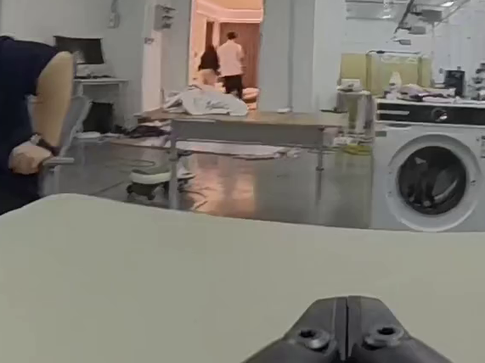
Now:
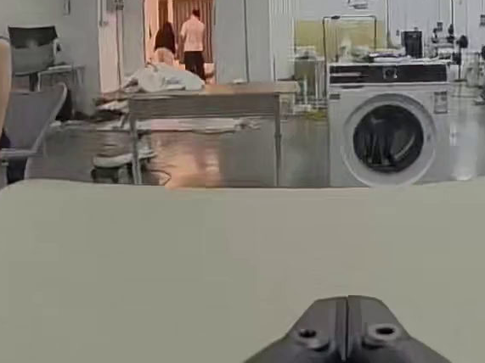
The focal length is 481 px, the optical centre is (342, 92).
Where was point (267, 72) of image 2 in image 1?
[310, 102]
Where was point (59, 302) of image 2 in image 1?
[89, 327]
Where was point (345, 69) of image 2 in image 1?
[393, 106]
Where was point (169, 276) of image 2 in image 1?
[206, 309]
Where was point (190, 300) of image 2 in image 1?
[227, 338]
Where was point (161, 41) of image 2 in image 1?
[206, 63]
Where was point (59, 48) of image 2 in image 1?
[103, 61]
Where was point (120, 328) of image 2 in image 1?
[151, 362]
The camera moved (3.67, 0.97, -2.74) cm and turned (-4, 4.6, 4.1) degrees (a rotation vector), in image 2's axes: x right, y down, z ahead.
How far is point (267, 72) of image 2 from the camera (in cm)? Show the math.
Match in image 1: (310, 102)
Lens distortion: small
Without the rotation = (310, 102) rotated by (4, -4.6, -4.1) degrees = (270, 72)
Disparity in x = 270 - 267 = 3 px, too small to triangulate
Depth by eye ≈ 717.9 cm
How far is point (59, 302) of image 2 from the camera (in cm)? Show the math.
Match in image 1: (89, 327)
Lens distortion: too large to triangulate
Depth by eye ≈ 59.6 cm
